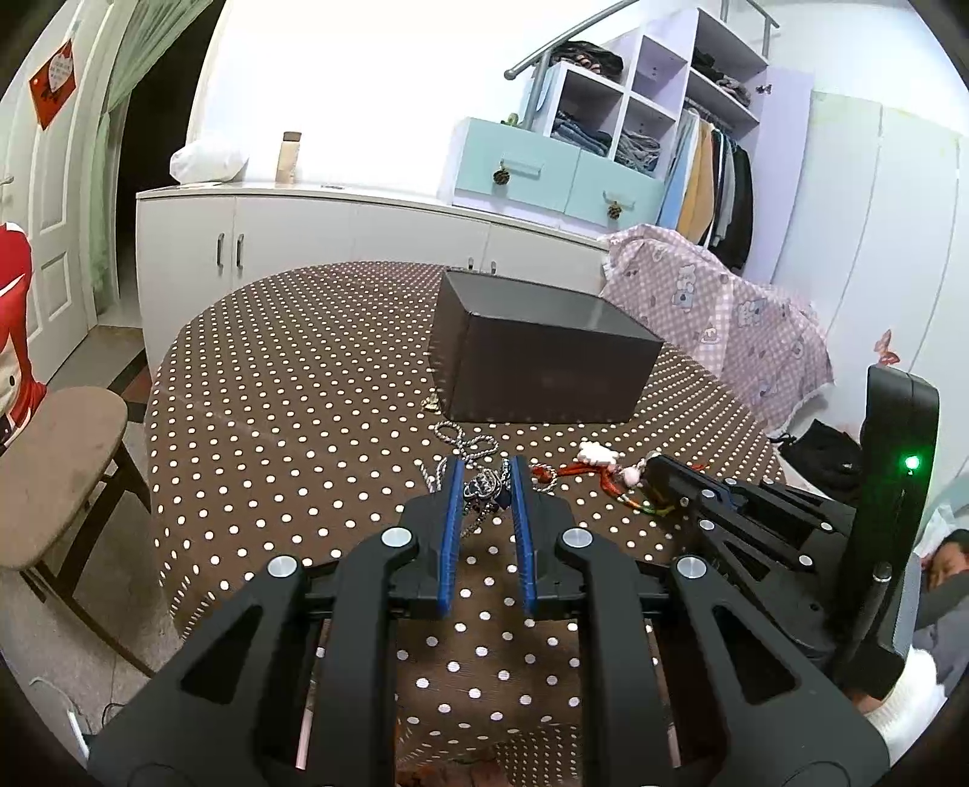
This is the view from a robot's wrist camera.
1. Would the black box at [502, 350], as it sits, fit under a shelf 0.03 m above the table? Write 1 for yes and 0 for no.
0
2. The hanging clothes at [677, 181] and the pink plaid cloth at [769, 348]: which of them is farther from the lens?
The hanging clothes
